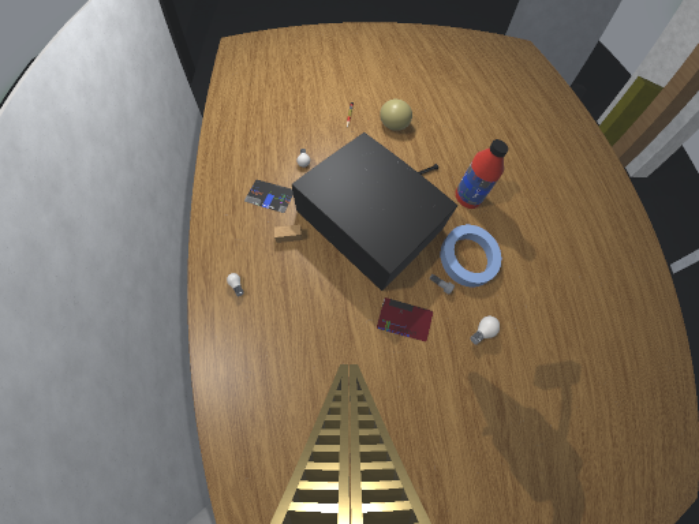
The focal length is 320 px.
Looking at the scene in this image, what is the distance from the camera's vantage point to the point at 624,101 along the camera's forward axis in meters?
1.040

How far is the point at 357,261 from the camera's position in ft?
1.688

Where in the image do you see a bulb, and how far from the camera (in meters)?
(235, 284), 0.498 meters

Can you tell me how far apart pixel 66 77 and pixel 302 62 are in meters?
0.602

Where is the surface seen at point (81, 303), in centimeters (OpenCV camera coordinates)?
(-44.0, 6.8, 39.1)

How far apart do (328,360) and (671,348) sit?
0.854 meters

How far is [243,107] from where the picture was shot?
67.7 centimetres

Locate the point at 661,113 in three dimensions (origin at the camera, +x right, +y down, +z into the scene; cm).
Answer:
(144.1, -68.4, 84.9)

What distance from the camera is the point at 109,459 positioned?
354 mm

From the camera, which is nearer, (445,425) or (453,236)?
(445,425)

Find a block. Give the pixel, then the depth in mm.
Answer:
(287, 234), 532 mm

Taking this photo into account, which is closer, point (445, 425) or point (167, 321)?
point (445, 425)

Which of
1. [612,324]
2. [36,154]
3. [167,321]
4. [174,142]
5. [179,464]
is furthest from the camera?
[174,142]

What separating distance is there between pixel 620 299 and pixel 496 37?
3.264ft

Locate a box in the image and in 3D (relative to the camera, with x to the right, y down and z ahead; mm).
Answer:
[372,208], at (34, -83, 483)

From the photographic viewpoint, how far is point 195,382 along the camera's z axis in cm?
45.3

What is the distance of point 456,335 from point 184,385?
690 mm

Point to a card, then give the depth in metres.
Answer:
(404, 319), 0.508 metres

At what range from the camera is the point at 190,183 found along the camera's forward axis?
984mm

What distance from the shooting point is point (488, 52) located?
84.1 cm

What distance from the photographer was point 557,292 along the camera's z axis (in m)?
0.538

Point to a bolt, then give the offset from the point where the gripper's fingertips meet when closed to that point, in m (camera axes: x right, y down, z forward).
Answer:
(443, 284), offset (0.157, -0.023, 0.349)
